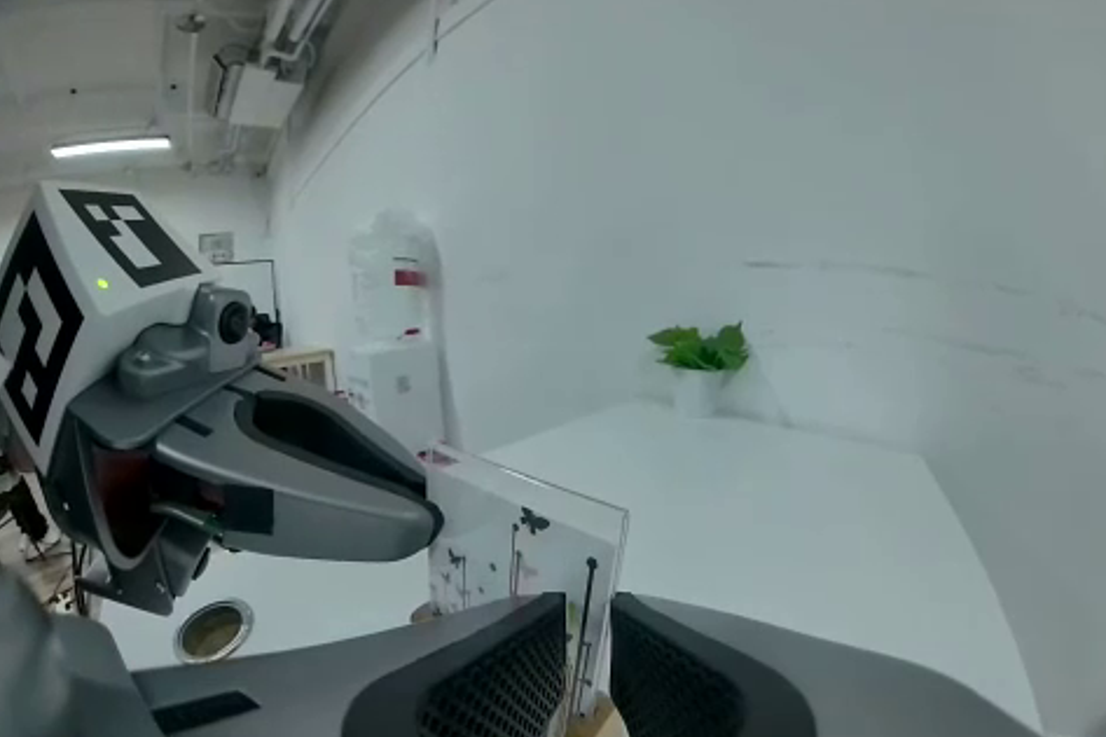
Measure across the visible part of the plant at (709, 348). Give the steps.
True size ≈ 16.2 cm
Edge pixels: (663, 352), (747, 346)
Apparent size = sqrt((747 - 663)^2 + (352 - 346)^2) = 84 px
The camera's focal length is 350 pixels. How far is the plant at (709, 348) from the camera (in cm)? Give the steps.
Distance from the camera = focal length * true size / apparent size = 350 * 16.2 / 84 = 67.5 cm
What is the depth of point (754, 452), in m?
0.533
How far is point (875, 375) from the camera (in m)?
0.538
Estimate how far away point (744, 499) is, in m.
0.406
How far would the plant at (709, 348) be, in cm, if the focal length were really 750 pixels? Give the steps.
Distance from the camera = focal length * true size / apparent size = 750 * 16.2 / 84 = 144.6 cm
